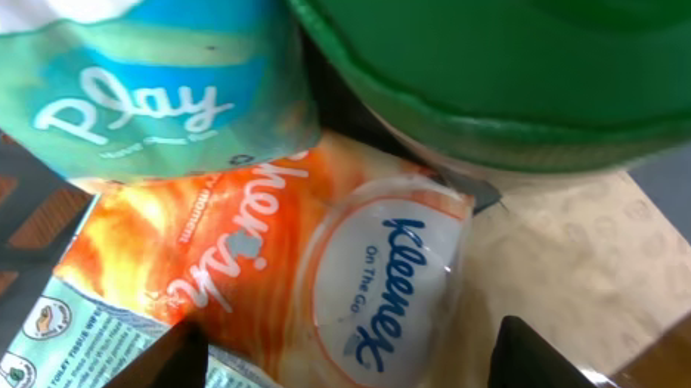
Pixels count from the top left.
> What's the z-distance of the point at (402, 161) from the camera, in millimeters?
Close to 98 mm.
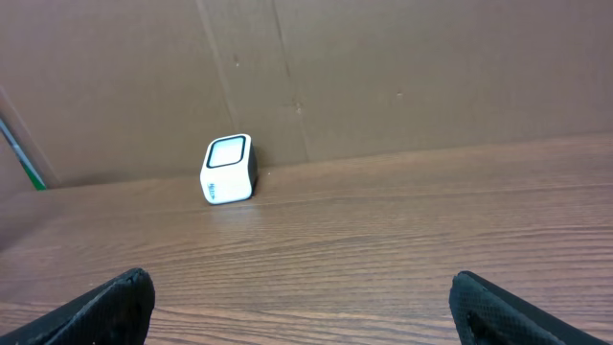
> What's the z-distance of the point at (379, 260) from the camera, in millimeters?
Close to 356 mm.
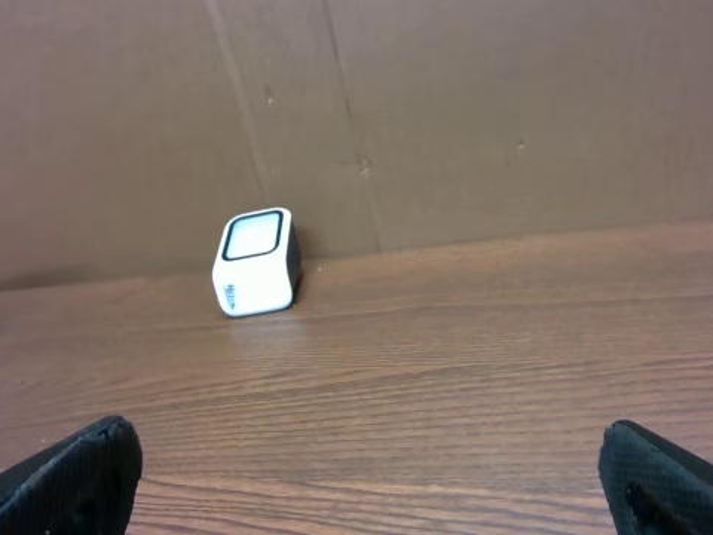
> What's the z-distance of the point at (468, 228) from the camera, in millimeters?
Close to 615 mm.
